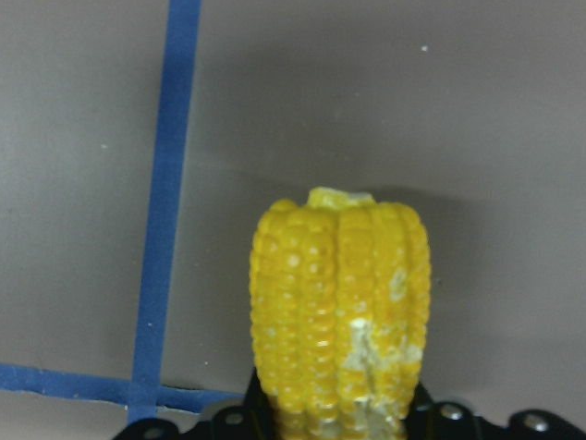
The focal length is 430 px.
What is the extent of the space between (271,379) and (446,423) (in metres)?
0.046

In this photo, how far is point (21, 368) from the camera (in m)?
0.154

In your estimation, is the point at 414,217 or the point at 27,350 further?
the point at 27,350

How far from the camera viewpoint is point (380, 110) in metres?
0.145

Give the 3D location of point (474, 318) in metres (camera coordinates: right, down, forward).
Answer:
(0.066, 0.036, 0.154)

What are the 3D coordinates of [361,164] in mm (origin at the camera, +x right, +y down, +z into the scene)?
(24, -19, 147)

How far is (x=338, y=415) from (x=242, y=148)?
0.088m

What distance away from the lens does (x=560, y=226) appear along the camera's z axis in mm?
151

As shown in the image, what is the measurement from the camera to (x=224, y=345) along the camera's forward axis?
154mm

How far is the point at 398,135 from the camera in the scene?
14.6 cm

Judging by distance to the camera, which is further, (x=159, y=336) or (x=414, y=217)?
(x=159, y=336)

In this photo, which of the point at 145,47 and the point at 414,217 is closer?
the point at 414,217

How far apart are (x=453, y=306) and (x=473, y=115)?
0.067m

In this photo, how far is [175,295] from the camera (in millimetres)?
152

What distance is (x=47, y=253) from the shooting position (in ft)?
0.489

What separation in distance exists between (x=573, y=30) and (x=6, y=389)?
234 millimetres

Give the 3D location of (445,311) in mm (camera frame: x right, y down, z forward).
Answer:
(55, 33, 154)

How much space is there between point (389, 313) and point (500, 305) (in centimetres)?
6.8

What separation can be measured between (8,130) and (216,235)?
77 mm

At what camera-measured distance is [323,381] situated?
11.2cm

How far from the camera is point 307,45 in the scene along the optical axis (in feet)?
0.465
